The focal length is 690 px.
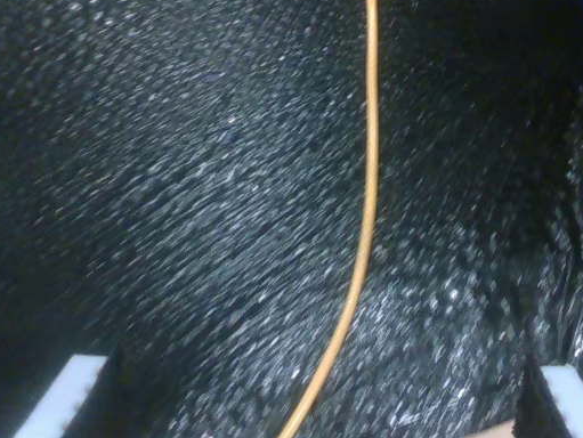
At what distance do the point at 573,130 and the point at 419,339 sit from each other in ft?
0.542

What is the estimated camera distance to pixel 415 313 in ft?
1.267

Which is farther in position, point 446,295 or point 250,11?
point 250,11

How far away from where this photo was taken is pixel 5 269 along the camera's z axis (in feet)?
1.339

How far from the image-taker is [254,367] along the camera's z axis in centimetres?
38.0

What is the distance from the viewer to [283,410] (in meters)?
0.371

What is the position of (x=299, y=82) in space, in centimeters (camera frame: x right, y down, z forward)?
(0.5, -8.8, 44.5)

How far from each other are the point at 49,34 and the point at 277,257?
0.217 meters

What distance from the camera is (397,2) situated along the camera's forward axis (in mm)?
464

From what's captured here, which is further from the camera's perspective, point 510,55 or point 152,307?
point 510,55

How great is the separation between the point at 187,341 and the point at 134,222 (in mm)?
79

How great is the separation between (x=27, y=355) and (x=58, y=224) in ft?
0.251

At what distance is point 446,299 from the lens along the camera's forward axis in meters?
0.388

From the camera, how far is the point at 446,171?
417mm

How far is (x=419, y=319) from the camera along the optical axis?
38.4cm

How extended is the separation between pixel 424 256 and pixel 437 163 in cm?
6.0

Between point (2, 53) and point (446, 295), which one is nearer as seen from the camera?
point (446, 295)

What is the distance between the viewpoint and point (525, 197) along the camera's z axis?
408mm

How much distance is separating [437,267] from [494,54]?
152 millimetres

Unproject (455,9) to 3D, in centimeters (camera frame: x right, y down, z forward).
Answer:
(11.0, -14.1, 46.0)

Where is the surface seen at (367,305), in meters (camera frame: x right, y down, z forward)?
(0.043, 0.048, 0.389)
